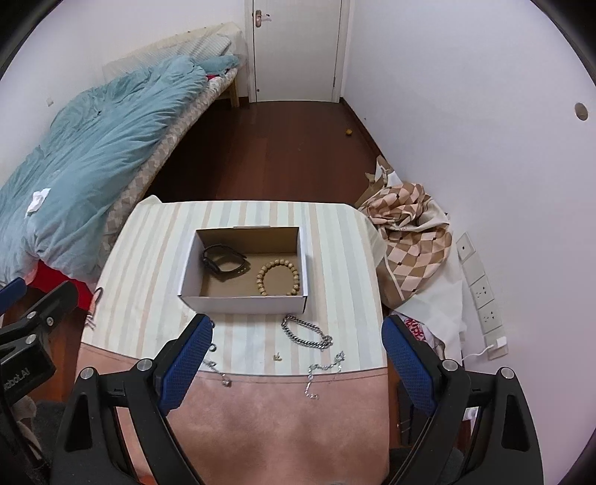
**How far does the camera sit from the open white cardboard box seen at (242, 300)? Roughly is fine. Tell me briefly.**
0.30 m or so.

**How far does the camera sit from the striped table seen at (157, 269)? Roughly is fine. Tell me briefly.**
0.39 m or so.

**How far does the camera sit from pixel (355, 441)? Roughly is fine. Tell me briefly.**
0.24 m or so.

**How far does the camera sit from pixel (386, 427)? Roughly is fine. Tell me briefly.**
0.25 m or so.

**How far does the camera sit from the pink cloth seen at (279, 429)? Roughly is fine. Tell me briefly.**
0.25 m or so.

**How far does the camera sit from pixel (241, 282)? Roughly is fine. Tell me briefly.**
0.38 m or so.

